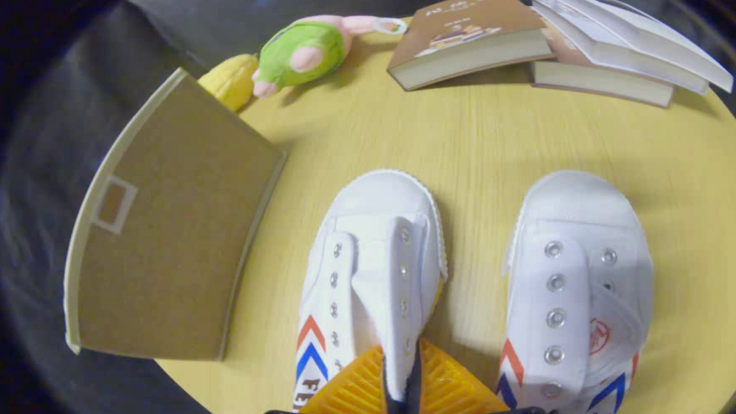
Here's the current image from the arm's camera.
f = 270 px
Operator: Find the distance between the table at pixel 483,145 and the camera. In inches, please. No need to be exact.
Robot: ~8 inches
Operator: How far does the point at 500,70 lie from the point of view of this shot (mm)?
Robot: ~242 millimetres
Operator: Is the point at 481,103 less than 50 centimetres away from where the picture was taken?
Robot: yes
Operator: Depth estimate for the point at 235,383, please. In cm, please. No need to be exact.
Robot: ~21 centimetres
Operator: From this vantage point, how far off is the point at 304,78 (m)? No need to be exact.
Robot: ~0.35 metres
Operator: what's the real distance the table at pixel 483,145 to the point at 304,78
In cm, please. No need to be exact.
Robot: ~28 centimetres
